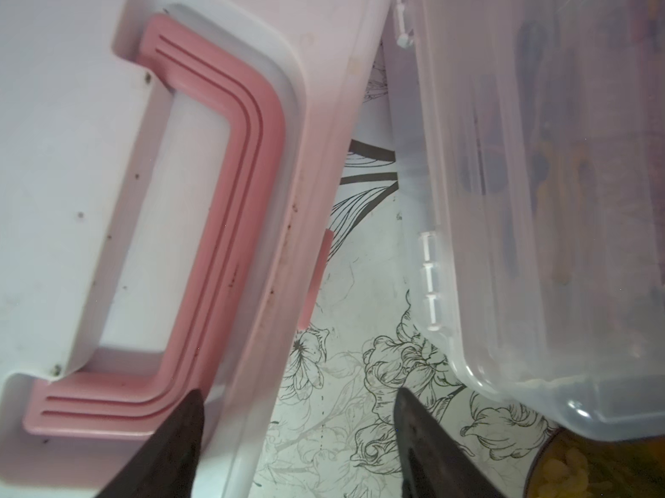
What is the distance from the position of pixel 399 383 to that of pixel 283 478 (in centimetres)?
11.1

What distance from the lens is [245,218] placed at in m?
0.090

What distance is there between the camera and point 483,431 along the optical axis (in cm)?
24.1

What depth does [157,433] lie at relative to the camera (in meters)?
0.071

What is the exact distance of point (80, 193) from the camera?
76 millimetres

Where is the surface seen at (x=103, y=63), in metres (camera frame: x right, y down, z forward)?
(-0.069, -0.052, 0.078)

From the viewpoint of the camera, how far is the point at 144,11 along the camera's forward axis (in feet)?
0.275

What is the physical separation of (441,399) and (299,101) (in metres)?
0.230

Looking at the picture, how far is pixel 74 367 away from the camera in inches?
3.14

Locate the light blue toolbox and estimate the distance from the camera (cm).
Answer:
(7,170), 7.2 cm

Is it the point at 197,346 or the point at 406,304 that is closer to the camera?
the point at 197,346

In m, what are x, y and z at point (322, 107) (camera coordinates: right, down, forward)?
(-0.004, -0.043, 0.093)

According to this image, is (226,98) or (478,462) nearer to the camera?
(226,98)

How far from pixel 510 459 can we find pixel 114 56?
0.333 m

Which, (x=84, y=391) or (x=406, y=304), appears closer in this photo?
(x=84, y=391)

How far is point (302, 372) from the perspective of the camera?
22.0cm

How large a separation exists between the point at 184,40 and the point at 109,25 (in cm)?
2.2

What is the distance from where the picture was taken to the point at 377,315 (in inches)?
8.98
